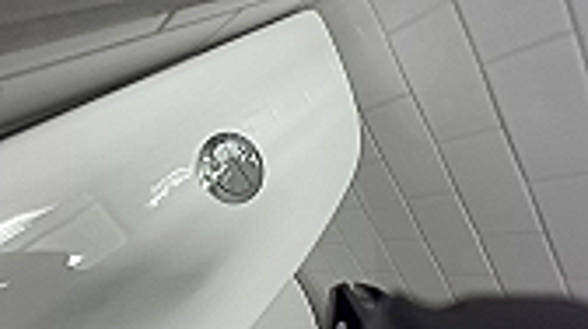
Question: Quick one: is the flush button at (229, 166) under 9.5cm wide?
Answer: yes

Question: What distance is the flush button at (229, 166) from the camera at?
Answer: 10in, roughly.

